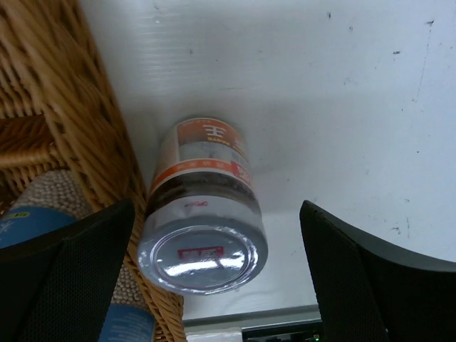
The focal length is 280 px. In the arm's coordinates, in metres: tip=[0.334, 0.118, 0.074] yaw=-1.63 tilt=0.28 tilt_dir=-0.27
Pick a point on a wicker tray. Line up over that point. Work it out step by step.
Wicker tray: at (60, 119)
Going straight down, the gripper lands at: (216, 206)
Gap right in the picture ≈ -0.065 m
Gap up in the picture ≈ 0.051 m
Picture right, in the arm's axes = (cos(yaw), sin(yaw)) = (cos(-1.63), sin(-1.63)) = (-0.059, -0.998)
Picture up, in the arm's axes = (-sin(yaw), cos(yaw)) = (0.998, -0.059)
Move = gap right × picture right + gap up × picture up = -0.065 × (-0.059, -0.998) + 0.051 × (0.998, -0.059) = (0.055, 0.062) m
New position = tip + move = (0.334, 0.118) + (0.055, 0.062) = (0.389, 0.180) m
Distance to move = √(0.055² + 0.062²) = 0.083 m
Lined up already (within 0.02 m)? 0.083 ≥ 0.02, so no
